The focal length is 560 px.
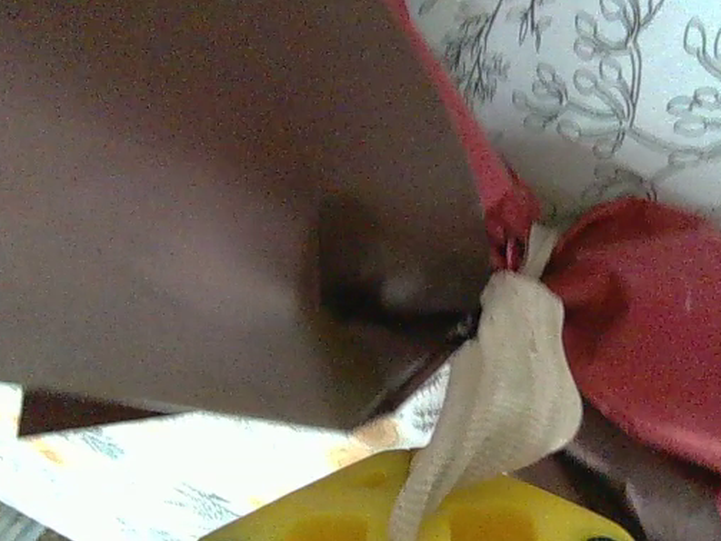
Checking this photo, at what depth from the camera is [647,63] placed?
0.103m

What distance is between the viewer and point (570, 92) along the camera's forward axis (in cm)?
11.3

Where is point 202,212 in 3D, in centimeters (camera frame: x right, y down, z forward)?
(-2.2, -0.8, 8.2)

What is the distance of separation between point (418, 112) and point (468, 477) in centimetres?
5.8

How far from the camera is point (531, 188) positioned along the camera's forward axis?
13.1 centimetres

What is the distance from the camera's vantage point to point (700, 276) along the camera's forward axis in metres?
0.098

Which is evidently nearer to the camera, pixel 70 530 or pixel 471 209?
pixel 471 209

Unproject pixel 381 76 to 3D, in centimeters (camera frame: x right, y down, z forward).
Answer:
(0.3, -3.2, 9.1)

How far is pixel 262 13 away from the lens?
0.278 ft

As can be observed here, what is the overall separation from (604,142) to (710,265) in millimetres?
34

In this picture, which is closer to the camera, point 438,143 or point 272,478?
point 438,143

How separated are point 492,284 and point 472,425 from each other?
1.22 inches

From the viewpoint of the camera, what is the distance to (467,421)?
0.074 metres

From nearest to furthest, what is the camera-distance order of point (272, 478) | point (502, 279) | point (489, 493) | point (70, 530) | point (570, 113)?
point (489, 493), point (502, 279), point (570, 113), point (272, 478), point (70, 530)

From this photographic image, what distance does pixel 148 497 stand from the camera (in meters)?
0.434

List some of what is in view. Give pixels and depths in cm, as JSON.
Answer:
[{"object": "tablecloth", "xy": [685, 66], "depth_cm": 10.1}]

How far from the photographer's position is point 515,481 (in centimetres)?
7.7

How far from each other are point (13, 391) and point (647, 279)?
0.423 metres
